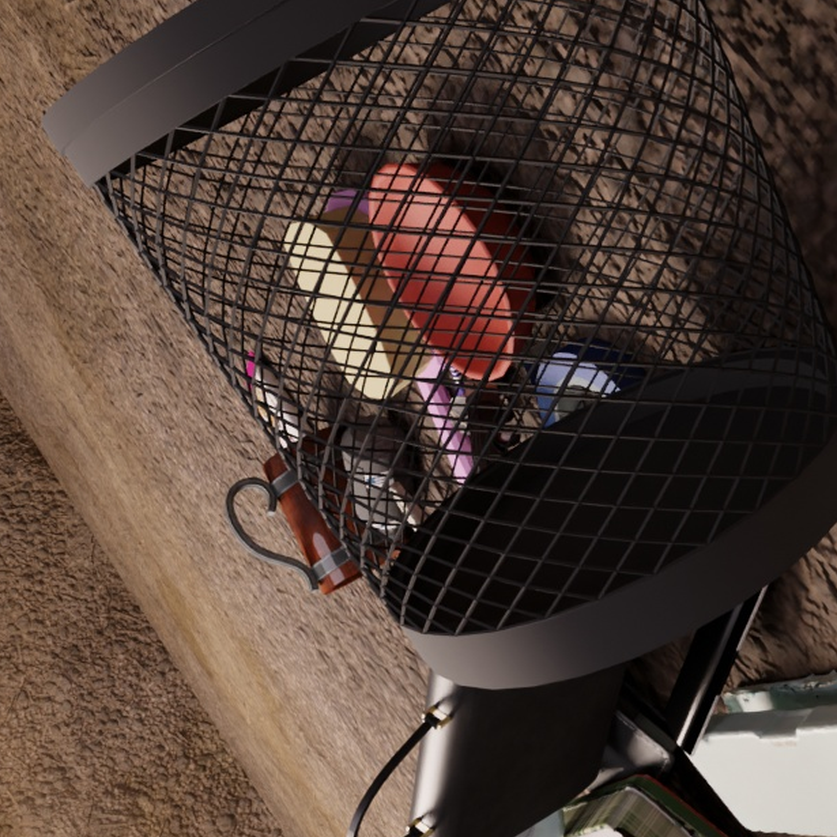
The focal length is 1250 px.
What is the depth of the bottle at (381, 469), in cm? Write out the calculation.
Edge pixels: (361, 421), (393, 538)
Physical span parallel to the image plane ≈ 8.8 cm
Span in the image = √((393 − 361)² + (538 − 421)²) = 121 px
Depth = focal length × physical span / span in the image = 1250 × 8.8 / 121 = 90.9 cm
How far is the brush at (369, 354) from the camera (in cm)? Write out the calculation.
Edge pixels: (321, 214), (459, 483)
Physical span parallel to the image plane ≈ 18.8 cm
Span in the image = √((459 − 321)² + (483 − 214)²) = 302 px
Depth = focal length × physical span / span in the image = 1250 × 18.8 / 302 = 77.8 cm
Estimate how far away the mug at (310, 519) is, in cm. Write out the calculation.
Edge pixels: (267, 457), (340, 589)
Physical span parallel to the image plane ≈ 11.8 cm
Span in the image = √((340 − 267)² + (589 − 457)²) = 151 px
Depth = focal length × physical span / span in the image = 1250 × 11.8 / 151 = 97.7 cm
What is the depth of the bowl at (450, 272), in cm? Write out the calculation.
Edge pixels: (385, 164), (498, 380)
Physical span parallel to the image plane ≈ 12.6 cm
Span in the image = √((498 − 385)² + (380 − 164)²) = 244 px
Depth = focal length × physical span / span in the image = 1250 × 12.6 / 244 = 64.5 cm
